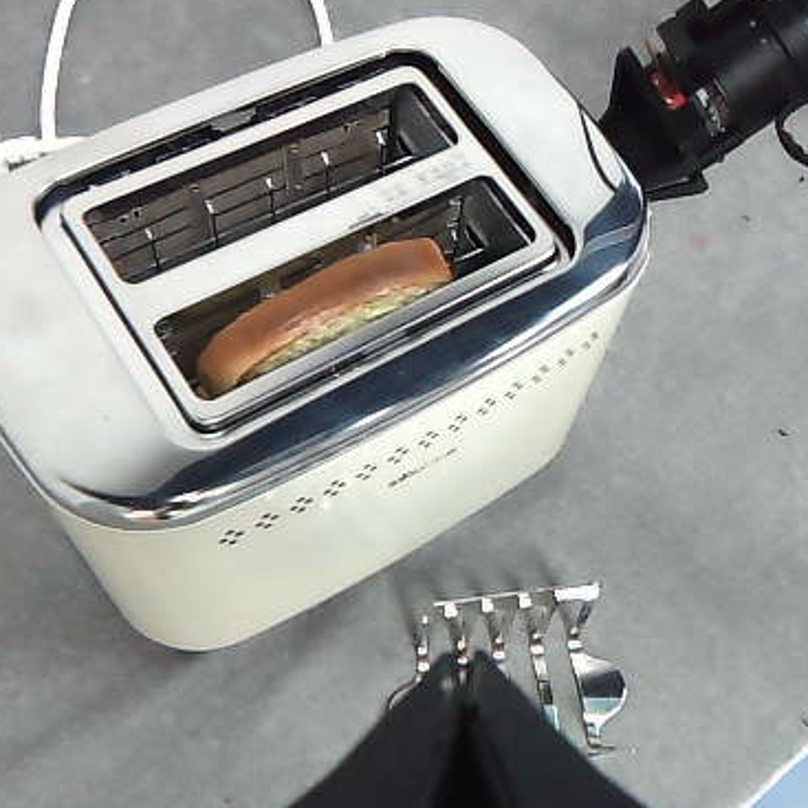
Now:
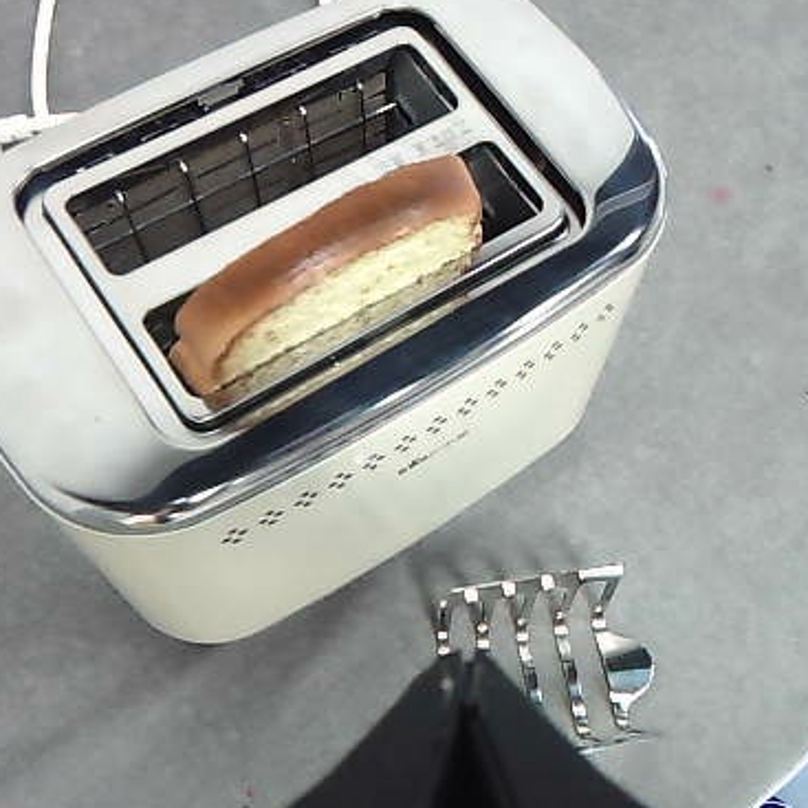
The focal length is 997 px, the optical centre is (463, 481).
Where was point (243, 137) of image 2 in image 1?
[253, 162]
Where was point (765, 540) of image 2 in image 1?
[735, 569]
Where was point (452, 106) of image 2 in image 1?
[452, 142]
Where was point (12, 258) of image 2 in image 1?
[30, 263]
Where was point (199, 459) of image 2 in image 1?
[202, 460]
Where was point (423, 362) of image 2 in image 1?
[419, 376]
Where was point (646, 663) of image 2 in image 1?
[618, 685]
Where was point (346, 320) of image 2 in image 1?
[352, 334]
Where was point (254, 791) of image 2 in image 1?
[232, 798]
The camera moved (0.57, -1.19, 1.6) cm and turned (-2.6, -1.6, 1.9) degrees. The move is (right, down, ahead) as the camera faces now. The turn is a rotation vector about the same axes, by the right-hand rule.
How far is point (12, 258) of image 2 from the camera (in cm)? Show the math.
Match in image 1: (30, 263)
Lens distortion: small
Without the rotation = (30, 263) rotated by (2.6, 1.6, -1.9) degrees = (51, 232)
Shift in x = 51 - 12 = 39 px
Pixels from centre = 51 - 463 = -412 px
Depth = (focal length × move right - pixels from centre × move ahead) / shift = (997 × 0.57 - (-412) × 1.6) / 39 = (568.29 - (-659.2)) / 39 = 1227.49 / 39 = 31.5 cm
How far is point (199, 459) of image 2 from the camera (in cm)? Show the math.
Match in image 1: (202, 460)
Lens distortion: small
Without the rotation = (202, 460) rotated by (2.6, 1.6, -1.9) degrees = (230, 423)
Shift in y = 423 - 459 = -36 px
Pixels from centre = 423 - 481 = -58 px
Depth = (focal length × move down - pixels from centre × move ahead) / shift = (997 × (-1.19) - (-58) × 1.6) / (-36) = (-1186.43 - (-92.8)) / (-36) = -1093.63 / (-36) = 30.4 cm
